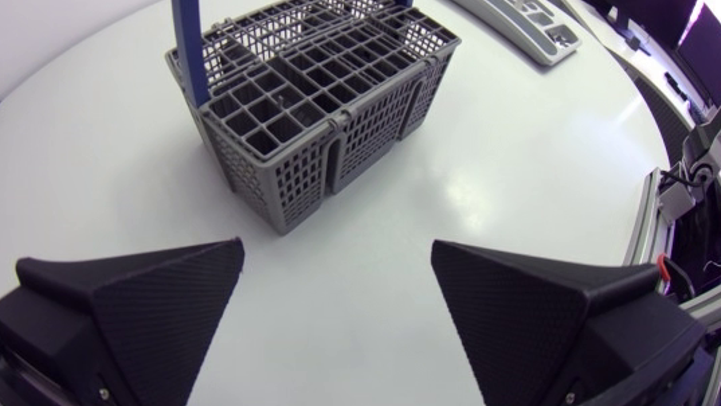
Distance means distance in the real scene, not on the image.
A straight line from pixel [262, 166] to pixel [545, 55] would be 0.536 m long.
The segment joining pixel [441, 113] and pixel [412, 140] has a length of 0.063 m.
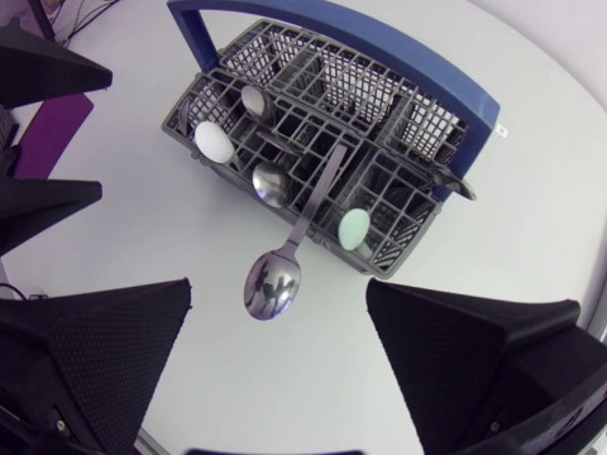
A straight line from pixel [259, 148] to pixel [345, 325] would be 0.194 m long.
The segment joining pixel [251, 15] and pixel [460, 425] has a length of 0.530 m.
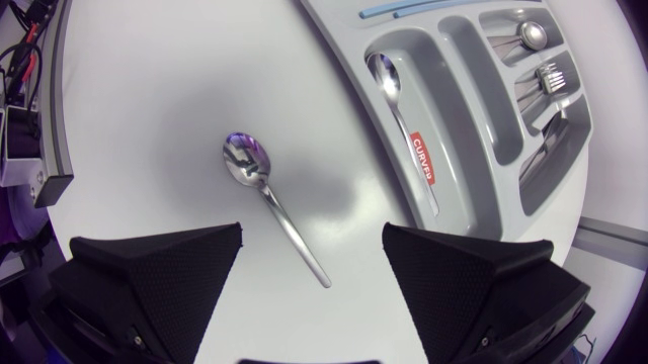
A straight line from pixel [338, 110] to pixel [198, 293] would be 0.144 m long.
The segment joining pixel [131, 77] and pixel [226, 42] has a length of 0.100 m.
